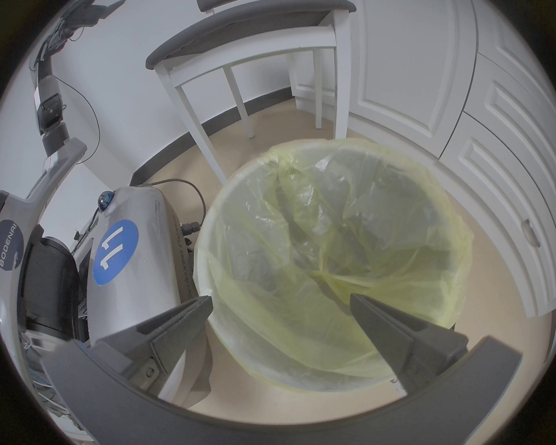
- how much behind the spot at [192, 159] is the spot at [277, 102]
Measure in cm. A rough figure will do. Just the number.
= 17
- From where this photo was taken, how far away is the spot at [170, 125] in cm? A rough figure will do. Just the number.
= 65
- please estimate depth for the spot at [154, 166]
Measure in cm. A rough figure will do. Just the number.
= 73
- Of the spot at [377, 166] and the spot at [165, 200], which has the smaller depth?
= spot at [377, 166]
